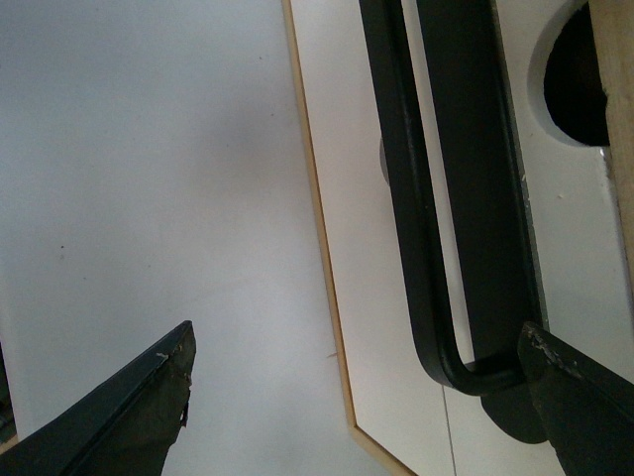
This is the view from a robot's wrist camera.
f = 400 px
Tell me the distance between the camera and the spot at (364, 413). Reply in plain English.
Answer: Somewhere near 25.2 centimeters.
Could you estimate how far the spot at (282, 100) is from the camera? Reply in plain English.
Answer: Looks like 27.4 centimeters.
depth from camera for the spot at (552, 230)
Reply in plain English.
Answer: The spot at (552, 230) sits about 11.4 centimeters away.
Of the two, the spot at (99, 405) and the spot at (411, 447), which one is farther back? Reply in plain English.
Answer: I think the spot at (411, 447).
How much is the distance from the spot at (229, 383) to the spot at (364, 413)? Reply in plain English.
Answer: The distance is about 8.8 centimeters.
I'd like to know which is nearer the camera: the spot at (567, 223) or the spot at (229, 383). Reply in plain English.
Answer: The spot at (567, 223) sits closer.
